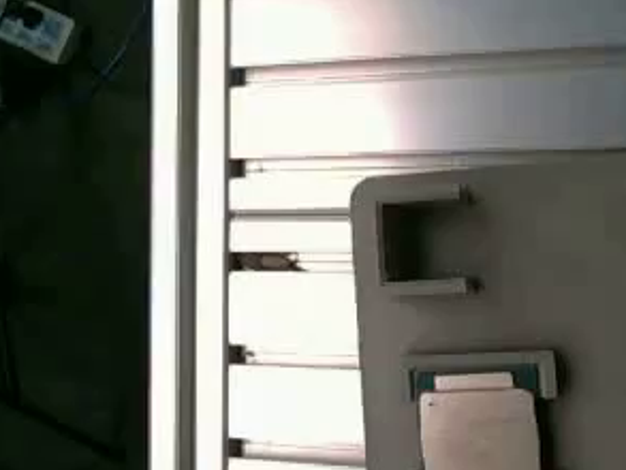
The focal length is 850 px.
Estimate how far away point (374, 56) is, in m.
0.346
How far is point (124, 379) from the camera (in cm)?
125.2
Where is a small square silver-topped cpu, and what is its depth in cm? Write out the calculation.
Location: (479, 432)
Edge pixels: (421, 442), (537, 442)
Size in pixels = 537 - 421 = 116 px
True size ≈ 4.2 cm
Depth = focal length * true size / size in pixels = 850 * 4.2 / 116 = 30.8 cm
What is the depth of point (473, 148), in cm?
33.2
